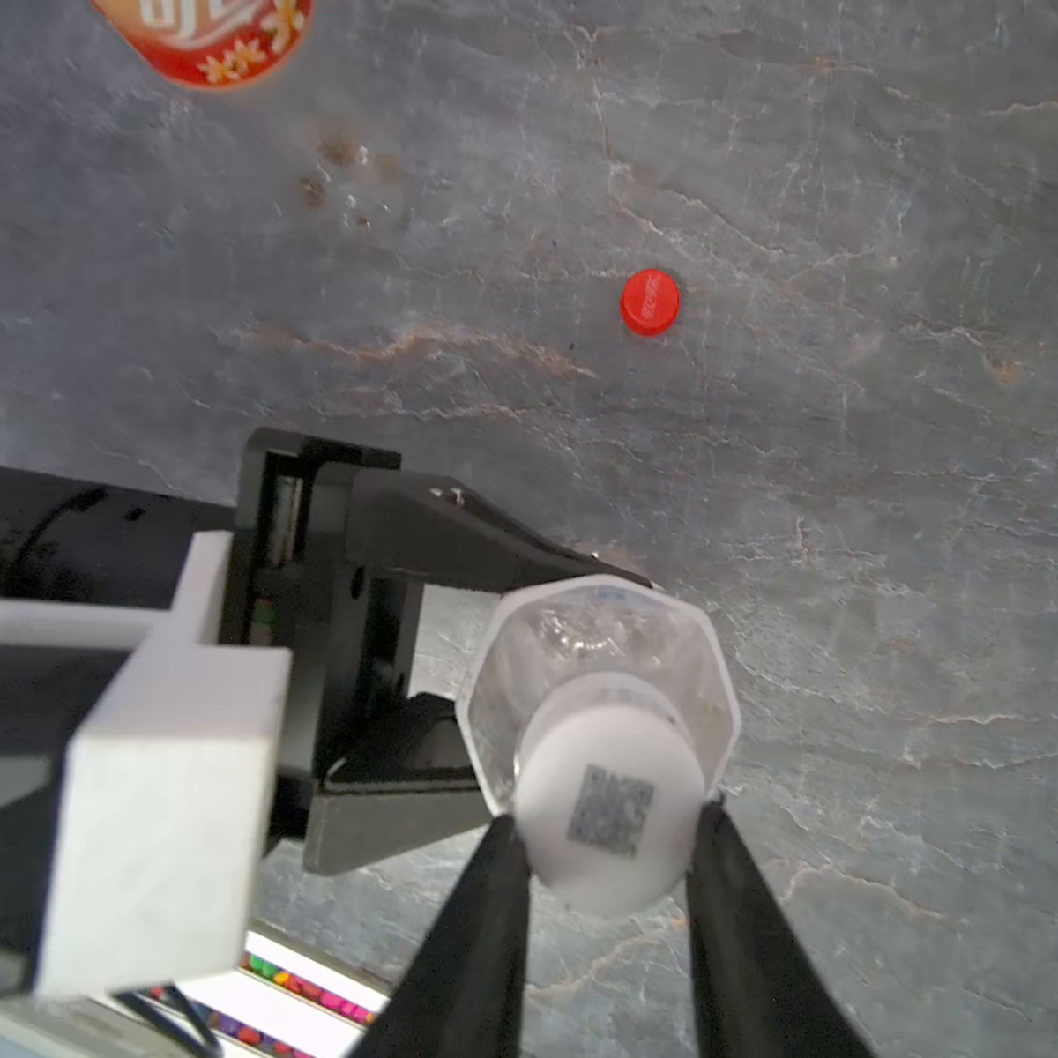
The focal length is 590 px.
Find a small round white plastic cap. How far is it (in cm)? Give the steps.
Pixel: (607, 765)
Endpoints: (516, 782), (702, 802)
Apparent span = √((702 - 516)² + (802 - 782)²) = 187 px
Real span ≈ 2.8 cm
Distance from the camera = focal length × real span / apparent span = 590 × 2.8 / 187 = 8.8 cm
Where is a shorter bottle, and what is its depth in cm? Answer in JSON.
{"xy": [594, 699], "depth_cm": 9.2}
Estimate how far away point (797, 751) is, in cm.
30.4
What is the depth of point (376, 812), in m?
0.147
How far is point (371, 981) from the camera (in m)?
0.291
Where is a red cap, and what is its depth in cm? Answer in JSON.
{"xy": [647, 295], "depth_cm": 29.7}
